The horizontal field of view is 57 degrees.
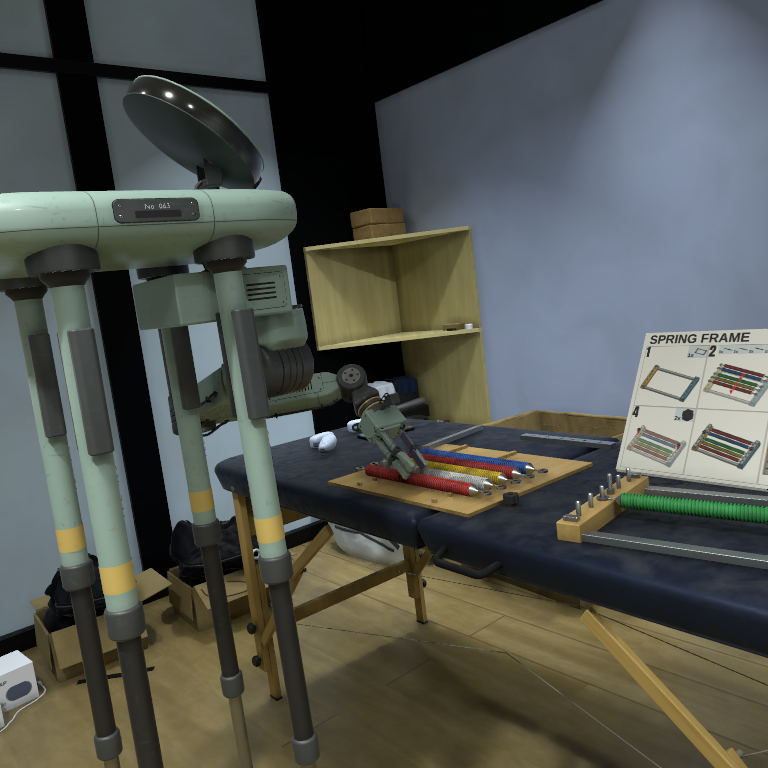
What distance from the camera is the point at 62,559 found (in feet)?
3.969

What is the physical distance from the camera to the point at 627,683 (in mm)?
1945

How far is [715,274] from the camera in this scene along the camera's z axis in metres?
2.480

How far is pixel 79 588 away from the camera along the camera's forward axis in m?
1.209

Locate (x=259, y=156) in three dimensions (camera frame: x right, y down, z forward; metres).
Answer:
(-0.206, -0.377, 1.175)

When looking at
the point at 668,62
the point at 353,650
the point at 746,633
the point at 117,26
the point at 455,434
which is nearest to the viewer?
the point at 746,633

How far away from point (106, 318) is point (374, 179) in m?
1.564

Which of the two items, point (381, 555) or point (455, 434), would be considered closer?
point (455, 434)

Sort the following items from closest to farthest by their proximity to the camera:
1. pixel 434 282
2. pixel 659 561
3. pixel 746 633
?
pixel 746 633, pixel 659 561, pixel 434 282

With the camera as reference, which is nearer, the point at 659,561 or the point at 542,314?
the point at 659,561

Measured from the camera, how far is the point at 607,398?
289.7 cm

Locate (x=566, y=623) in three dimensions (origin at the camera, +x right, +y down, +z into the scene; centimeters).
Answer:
(59.7, 78.3, 231.7)

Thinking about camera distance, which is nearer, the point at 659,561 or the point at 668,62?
the point at 659,561

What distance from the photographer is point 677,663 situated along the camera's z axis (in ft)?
6.597

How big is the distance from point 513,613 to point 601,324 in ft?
3.918

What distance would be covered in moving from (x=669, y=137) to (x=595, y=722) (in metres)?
1.938

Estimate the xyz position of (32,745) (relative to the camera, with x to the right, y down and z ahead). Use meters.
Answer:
(-0.993, 1.022, 2.002)

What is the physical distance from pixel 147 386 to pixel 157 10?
1.547 meters

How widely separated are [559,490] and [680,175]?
1644 mm

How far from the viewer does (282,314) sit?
122.9 cm

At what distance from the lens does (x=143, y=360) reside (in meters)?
2.879

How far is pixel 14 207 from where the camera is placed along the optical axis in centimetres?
86.7

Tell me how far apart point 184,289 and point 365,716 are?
1.383 meters
